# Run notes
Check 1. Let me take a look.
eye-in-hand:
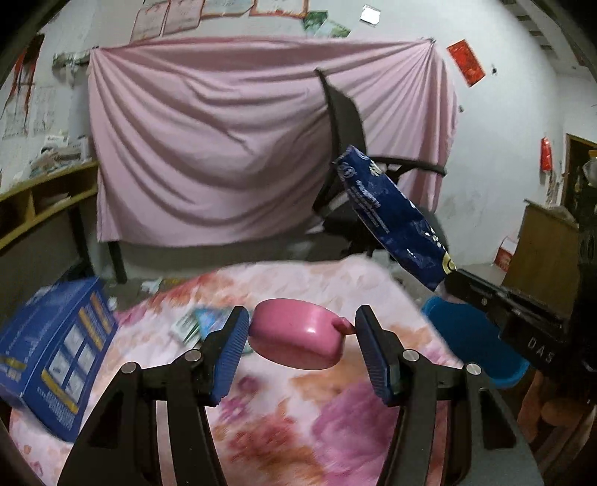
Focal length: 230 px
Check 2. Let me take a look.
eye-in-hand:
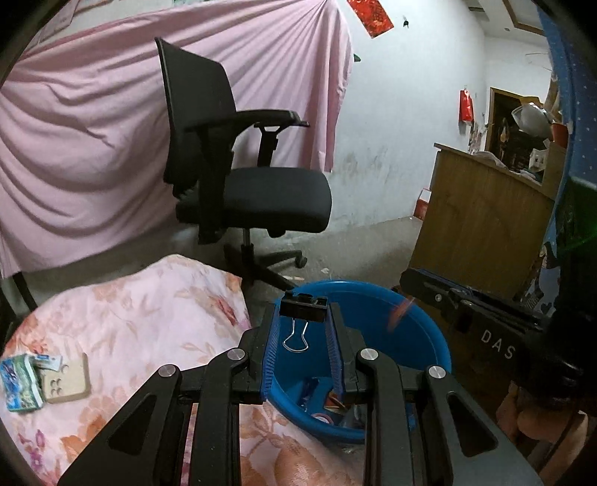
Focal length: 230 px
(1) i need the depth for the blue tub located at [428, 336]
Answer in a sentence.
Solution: The depth of the blue tub located at [428, 336] is 290 mm.
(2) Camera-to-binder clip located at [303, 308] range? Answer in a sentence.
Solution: From the lens, the binder clip located at [303, 308] is about 119 mm away.
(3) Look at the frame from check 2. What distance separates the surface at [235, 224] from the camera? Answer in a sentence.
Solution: The surface at [235, 224] is at a depth of 503 mm.
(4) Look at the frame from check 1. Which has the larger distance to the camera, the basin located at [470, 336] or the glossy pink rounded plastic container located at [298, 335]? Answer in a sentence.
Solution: In terms of distance to the camera, between the basin located at [470, 336] and the glossy pink rounded plastic container located at [298, 335] the larger belongs to the basin.
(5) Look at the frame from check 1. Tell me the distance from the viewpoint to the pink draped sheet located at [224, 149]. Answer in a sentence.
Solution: In camera coordinates, the pink draped sheet located at [224, 149] has a depth of 867 mm.
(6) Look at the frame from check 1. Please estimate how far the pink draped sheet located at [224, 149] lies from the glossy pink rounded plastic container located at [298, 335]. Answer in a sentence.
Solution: As the crow flies, the pink draped sheet located at [224, 149] to the glossy pink rounded plastic container located at [298, 335] is 955 mm.
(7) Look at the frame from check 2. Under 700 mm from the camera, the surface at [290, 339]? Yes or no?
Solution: yes
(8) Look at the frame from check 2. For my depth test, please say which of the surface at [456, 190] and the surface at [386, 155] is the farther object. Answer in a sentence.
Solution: From the camera's viewpoint, the farther of the surface at [456, 190] and the surface at [386, 155] is the surface at [386, 155].
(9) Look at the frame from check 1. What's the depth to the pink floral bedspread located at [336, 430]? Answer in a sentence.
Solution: In camera coordinates, the pink floral bedspread located at [336, 430] has a depth of 140 mm.
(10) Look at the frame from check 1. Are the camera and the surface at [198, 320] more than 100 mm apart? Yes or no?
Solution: yes
